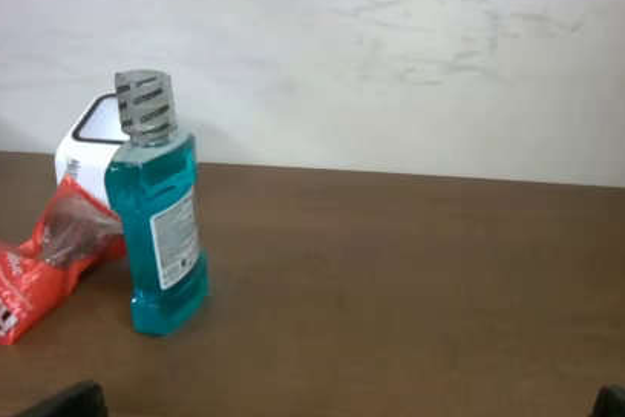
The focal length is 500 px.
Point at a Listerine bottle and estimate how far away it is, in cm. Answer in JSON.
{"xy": [152, 174], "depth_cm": 29.8}
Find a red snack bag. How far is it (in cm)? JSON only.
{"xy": [16, 281], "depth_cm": 34.1}
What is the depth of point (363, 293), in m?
0.41
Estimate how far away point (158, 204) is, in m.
0.31
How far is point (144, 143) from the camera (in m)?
0.30
